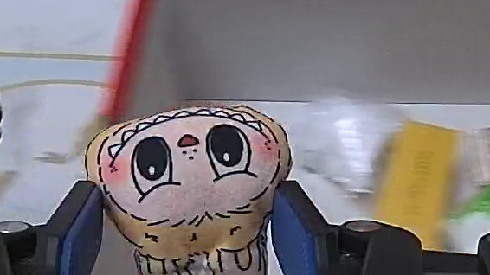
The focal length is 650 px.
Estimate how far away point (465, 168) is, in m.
0.300
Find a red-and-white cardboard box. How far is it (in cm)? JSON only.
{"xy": [409, 20], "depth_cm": 30.8}
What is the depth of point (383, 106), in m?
0.353
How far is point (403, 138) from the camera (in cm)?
30.3
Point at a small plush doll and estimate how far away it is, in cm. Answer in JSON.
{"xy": [193, 167], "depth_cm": 14.0}
